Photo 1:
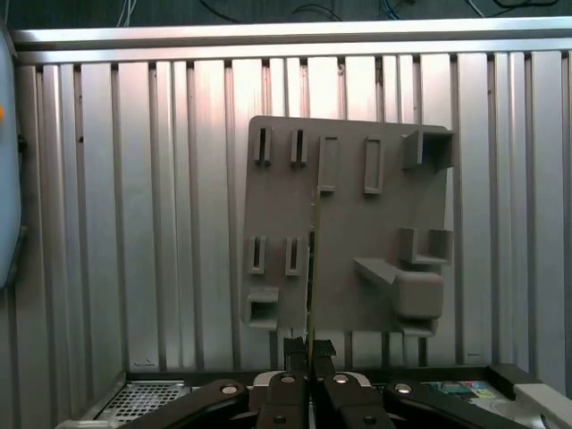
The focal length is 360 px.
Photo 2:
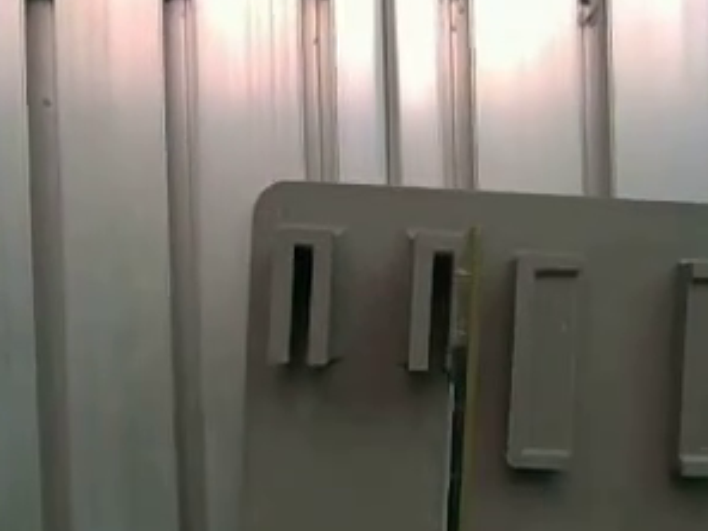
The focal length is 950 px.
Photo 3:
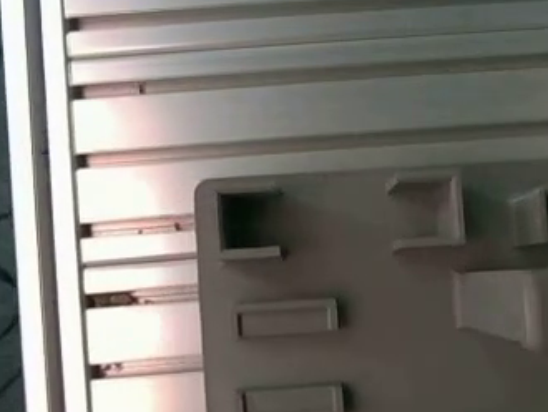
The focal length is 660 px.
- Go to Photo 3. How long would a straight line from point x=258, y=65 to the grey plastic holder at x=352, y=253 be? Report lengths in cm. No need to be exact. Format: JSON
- {"estimate_cm": 12}
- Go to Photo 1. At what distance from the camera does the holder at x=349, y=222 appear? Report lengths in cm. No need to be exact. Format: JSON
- {"estimate_cm": 36}
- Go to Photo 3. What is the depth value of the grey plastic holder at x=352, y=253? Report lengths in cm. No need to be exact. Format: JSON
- {"estimate_cm": 36}
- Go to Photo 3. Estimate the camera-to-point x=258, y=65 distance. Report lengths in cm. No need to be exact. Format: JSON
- {"estimate_cm": 38}
